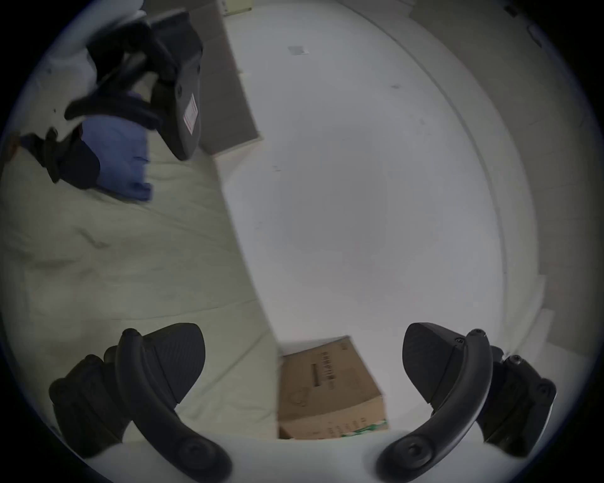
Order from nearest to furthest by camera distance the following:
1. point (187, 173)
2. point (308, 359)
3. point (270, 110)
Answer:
point (187, 173) → point (308, 359) → point (270, 110)

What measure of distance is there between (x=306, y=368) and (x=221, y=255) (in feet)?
2.70

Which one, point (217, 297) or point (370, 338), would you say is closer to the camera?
point (217, 297)

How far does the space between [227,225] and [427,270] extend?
1.38 meters

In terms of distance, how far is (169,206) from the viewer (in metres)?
0.42

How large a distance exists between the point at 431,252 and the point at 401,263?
28.8 cm

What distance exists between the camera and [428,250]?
43.92 inches

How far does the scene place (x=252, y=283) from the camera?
1042 mm

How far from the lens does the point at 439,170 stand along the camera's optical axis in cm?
114.6

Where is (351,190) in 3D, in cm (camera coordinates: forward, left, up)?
(113.1, -33.0, 34.5)

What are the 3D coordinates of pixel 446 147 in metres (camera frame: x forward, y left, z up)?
(1.162, -1.361, 0.888)

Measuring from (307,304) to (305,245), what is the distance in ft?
1.24

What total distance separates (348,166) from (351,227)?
42.5cm

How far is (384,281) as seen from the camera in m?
1.11

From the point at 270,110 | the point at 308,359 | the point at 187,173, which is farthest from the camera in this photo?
the point at 270,110

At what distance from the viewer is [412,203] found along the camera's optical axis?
1.13 metres

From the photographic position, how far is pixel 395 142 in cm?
114.8

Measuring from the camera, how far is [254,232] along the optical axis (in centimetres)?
111.6

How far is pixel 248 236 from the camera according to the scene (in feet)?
3.66

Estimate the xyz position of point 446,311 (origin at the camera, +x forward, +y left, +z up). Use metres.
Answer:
(1.084, -1.196, -0.576)

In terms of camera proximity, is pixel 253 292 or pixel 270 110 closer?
pixel 253 292

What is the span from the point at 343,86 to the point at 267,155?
99.0 cm

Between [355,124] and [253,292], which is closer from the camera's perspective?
[253,292]
